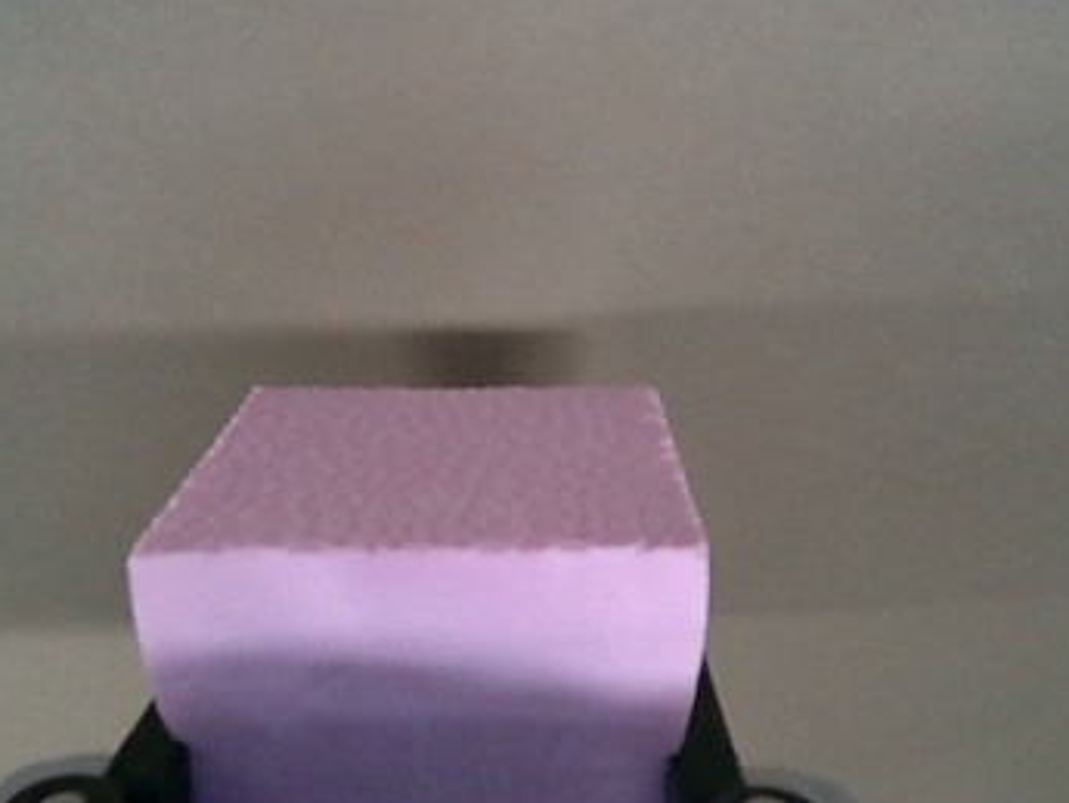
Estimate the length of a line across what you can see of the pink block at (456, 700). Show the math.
Real size ≈ 5.4 cm
Endpoints: (156, 700), (692, 700)
Size in pixels = 692 - 156 = 536 px
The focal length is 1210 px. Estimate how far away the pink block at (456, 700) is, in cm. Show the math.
Depth = focal length × real size / size in pixels = 1210 × 5.4 / 536 = 12.2 cm
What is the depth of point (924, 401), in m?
0.208
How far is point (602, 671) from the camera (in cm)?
12.0
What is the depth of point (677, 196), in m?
0.191
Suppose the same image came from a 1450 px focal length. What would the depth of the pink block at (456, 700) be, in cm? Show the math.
Depth = focal length × real size / size in pixels = 1450 × 5.4 / 536 = 14.6 cm
